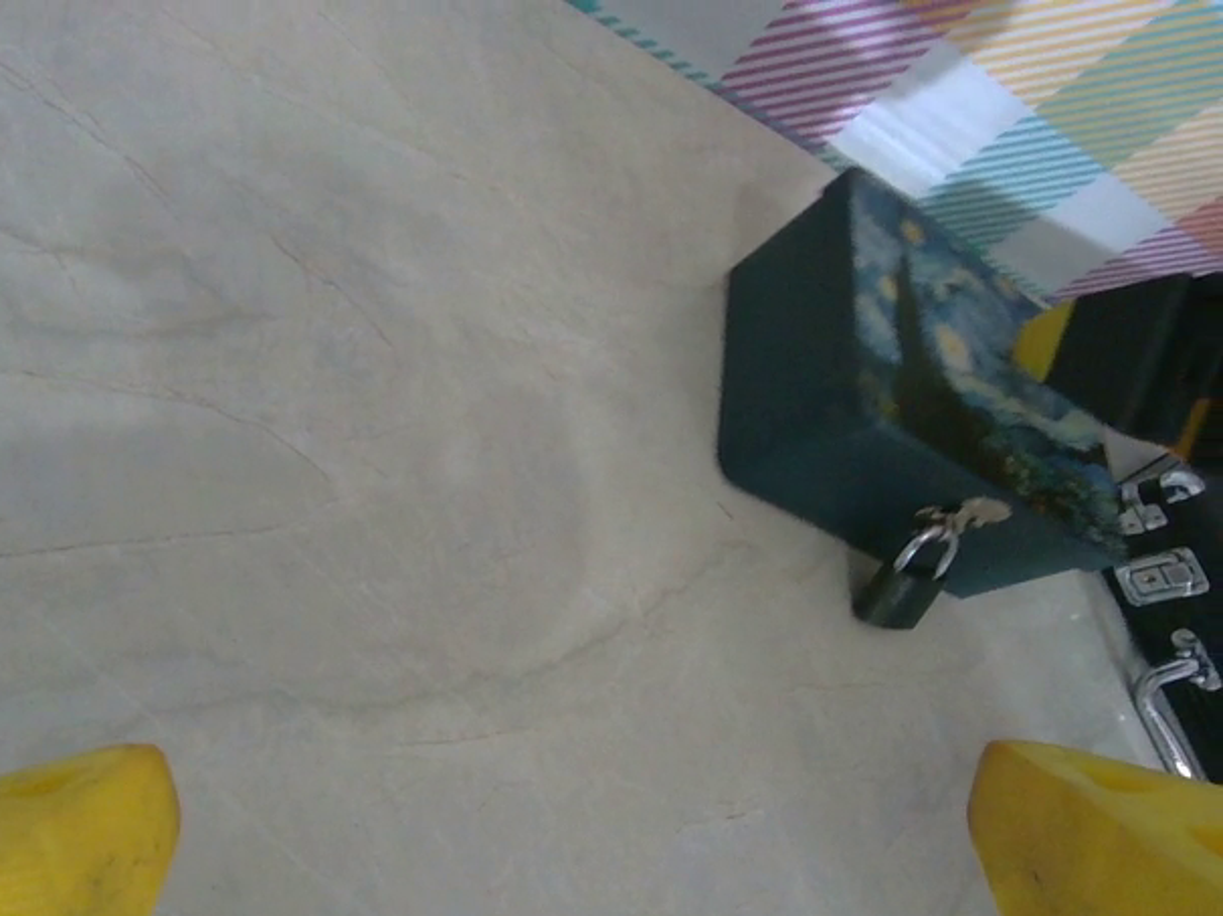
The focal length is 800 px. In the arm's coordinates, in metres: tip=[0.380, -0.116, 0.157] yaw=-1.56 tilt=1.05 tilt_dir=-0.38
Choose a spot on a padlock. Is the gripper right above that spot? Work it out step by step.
Padlock: at (902, 591)
Where the gripper would land: (265, 846)
Gap right in the image ~ 0.231 m
Gap up in the image ~ 0.101 m
Image right, in the arm's axes = (cos(yaw), sin(yaw)) = (cos(-1.56), sin(-1.56)) = (0.011, -1.000)
Image up, in the arm's axes = (-sin(yaw), cos(yaw)) = (1.000, 0.011)
Move = gap right * image right + gap up * image up = 0.231 * (0.011, -1.000) + 0.101 * (1.000, 0.011) = (0.104, -0.230) m
New position = tip + move = (0.380, -0.116) + (0.104, -0.230) = (0.484, -0.346) m
Length of the move = sqrt(0.104**2 + (-0.230)**2) = 0.252 m
Lined up (within 0.02 m)? 0.252 >= 0.02, so no
